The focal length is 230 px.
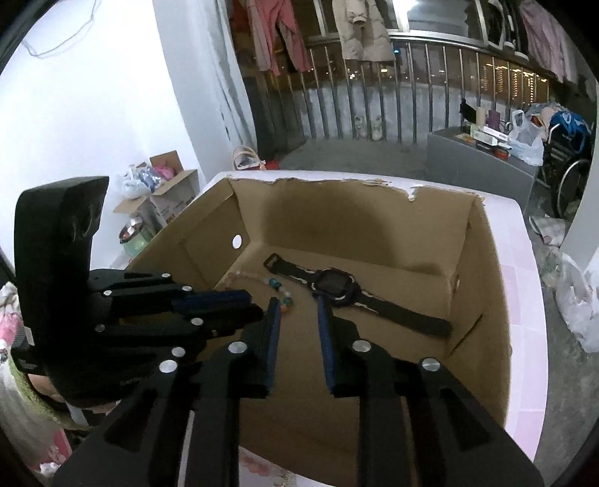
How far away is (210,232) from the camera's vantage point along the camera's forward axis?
0.273 meters

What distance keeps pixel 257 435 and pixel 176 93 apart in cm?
130.7

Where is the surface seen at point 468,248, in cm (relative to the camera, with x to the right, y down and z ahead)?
(16.2, 0.1, 17.4)

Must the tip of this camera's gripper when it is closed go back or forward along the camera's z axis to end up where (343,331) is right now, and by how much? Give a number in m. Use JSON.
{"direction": "back", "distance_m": 0.043}

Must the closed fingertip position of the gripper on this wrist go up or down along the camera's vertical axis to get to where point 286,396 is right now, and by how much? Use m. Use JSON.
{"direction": "down", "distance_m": 0.099}

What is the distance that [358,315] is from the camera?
0.738ft

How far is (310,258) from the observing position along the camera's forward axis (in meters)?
0.299

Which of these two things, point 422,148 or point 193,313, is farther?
point 422,148

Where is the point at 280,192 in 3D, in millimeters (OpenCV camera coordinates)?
(-19, -63, 259)

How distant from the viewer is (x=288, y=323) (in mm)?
237

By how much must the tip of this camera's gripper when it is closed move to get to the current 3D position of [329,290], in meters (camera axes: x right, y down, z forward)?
(0.033, 0.009, 0.111)

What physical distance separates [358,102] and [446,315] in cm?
211.8

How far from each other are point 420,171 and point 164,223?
169.2cm

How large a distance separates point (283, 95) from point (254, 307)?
2.407m

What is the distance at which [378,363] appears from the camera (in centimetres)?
6.7

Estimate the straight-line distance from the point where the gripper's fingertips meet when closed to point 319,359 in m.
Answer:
0.101

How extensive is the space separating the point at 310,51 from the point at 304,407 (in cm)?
232.2

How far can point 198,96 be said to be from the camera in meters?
0.971

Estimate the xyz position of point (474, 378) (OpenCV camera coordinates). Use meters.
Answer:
(0.106, 0.078, 0.090)

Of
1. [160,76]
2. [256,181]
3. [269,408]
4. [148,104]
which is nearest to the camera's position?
[269,408]

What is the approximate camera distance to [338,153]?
5.956 ft

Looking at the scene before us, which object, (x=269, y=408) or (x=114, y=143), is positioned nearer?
(x=269, y=408)

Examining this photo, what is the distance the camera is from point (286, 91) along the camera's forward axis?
6.301 feet

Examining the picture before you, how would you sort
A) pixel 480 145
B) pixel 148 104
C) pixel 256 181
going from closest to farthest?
pixel 256 181 < pixel 480 145 < pixel 148 104

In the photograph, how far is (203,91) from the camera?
0.982m

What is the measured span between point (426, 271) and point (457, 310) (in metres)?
0.073

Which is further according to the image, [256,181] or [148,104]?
[148,104]
